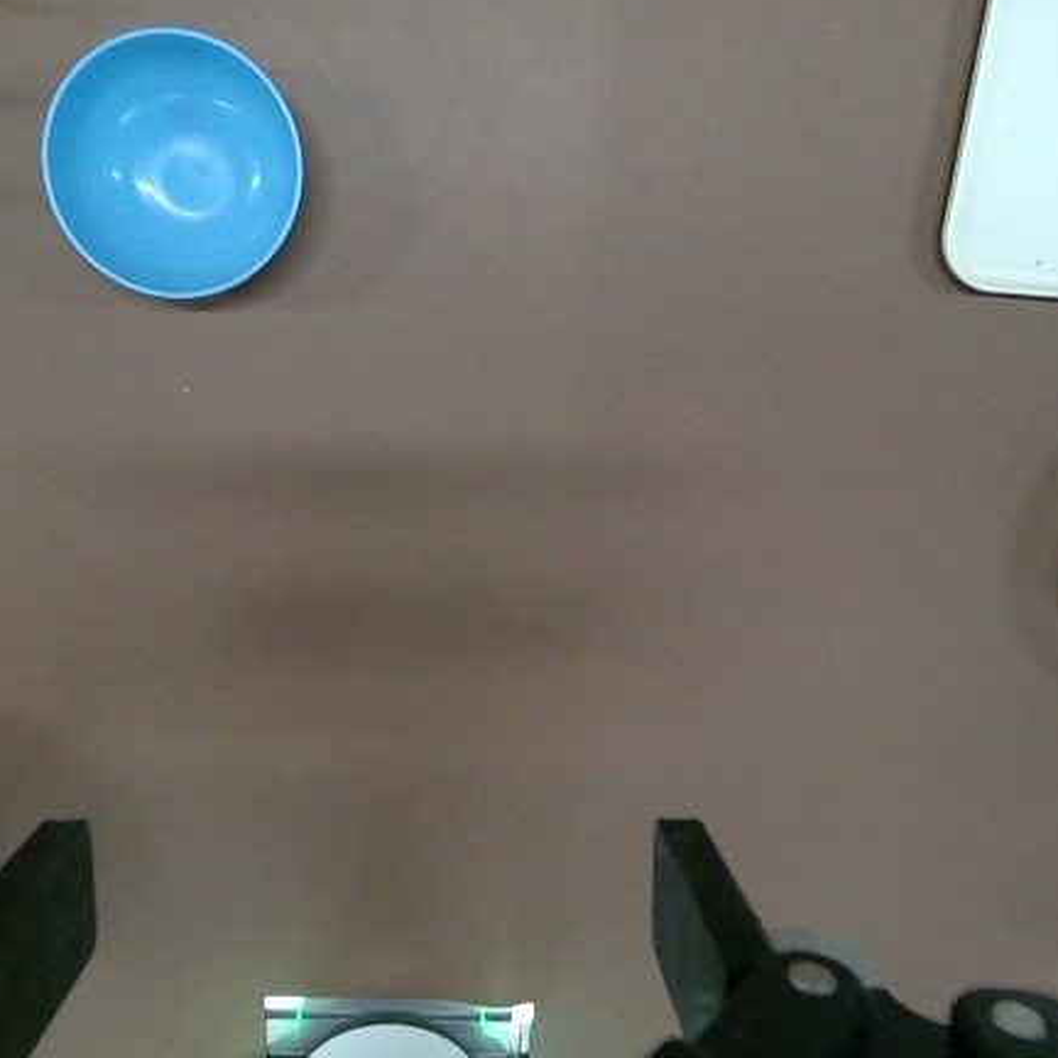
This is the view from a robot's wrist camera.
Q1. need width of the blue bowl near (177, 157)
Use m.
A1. 0.135 m.

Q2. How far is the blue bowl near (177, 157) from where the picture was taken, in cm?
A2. 52.3 cm.

